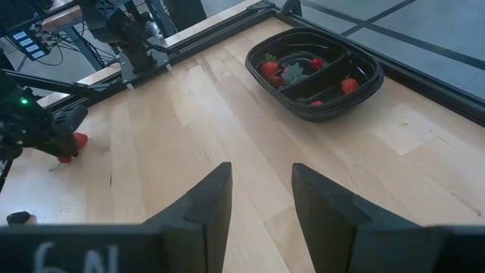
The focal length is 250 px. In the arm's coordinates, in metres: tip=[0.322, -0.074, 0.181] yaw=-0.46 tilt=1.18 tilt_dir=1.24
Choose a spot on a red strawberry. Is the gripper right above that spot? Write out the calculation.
Red strawberry: at (317, 61)
Spot straight below the gripper: below the image
Offset right in the image ~ 0.080 m
Offset up in the image ~ 0.345 m
Image right, in the arm's axes = (cos(yaw), sin(yaw)) = (cos(-0.46), sin(-0.46)) = (0.896, -0.444)
Image up, in the arm's axes = (-sin(yaw), cos(yaw)) = (0.444, 0.896)
Move = offset right * image right + offset up * image up = 0.080 * (0.896, -0.444) + 0.345 * (0.444, 0.896) = (0.225, 0.274) m
New position = tip + move = (0.322, -0.074) + (0.225, 0.274) = (0.547, 0.200) m
Distance to move = sqrt(0.225**2 + 0.274**2) = 0.355 m
Lined up (within 0.02 m)? 0.355 >= 0.02, so no
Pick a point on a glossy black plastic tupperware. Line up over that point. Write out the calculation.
Glossy black plastic tupperware: at (352, 64)
Spot straight below the gripper: below the image
Offset right in the image ~ 0.128 m
Offset up in the image ~ 0.303 m
Image right, in the arm's axes = (cos(yaw), sin(yaw)) = (cos(-0.46), sin(-0.46)) = (0.896, -0.444)
Image up, in the arm's axes = (-sin(yaw), cos(yaw)) = (0.444, 0.896)
Move = offset right * image right + offset up * image up = 0.128 * (0.896, -0.444) + 0.303 * (0.444, 0.896) = (0.249, 0.215) m
New position = tip + move = (0.322, -0.074) + (0.249, 0.215) = (0.571, 0.141) m
Distance to move = sqrt(0.249**2 + 0.215**2) = 0.329 m
Lined up before the move (within 0.02 m)? 0.329 >= 0.02, so no
